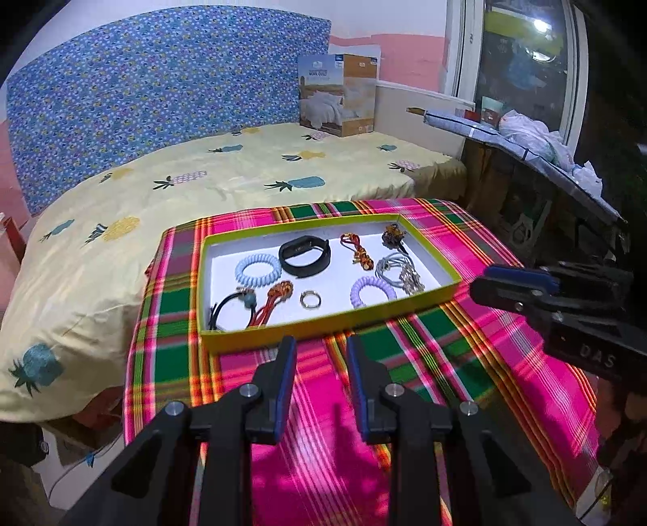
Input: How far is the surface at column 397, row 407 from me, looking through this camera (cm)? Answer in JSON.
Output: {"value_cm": 6.9}
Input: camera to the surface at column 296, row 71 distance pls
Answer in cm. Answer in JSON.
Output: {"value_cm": 115.5}
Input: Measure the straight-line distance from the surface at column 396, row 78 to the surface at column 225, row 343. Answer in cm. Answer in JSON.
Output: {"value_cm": 167.0}
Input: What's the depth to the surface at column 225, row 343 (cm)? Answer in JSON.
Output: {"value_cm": 19.6}
